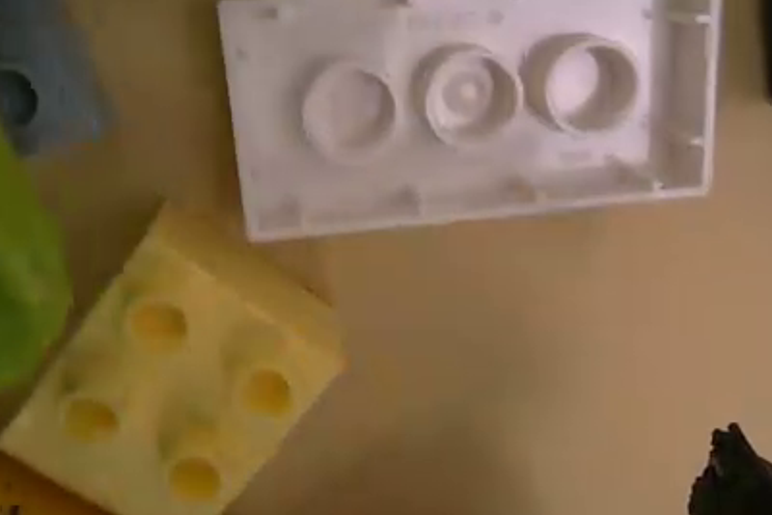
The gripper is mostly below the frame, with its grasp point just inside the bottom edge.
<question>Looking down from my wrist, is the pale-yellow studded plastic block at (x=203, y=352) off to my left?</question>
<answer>Yes.</answer>
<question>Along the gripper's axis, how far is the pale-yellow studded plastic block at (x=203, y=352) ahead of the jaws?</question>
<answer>1.4 cm in the pointing direction.</answer>
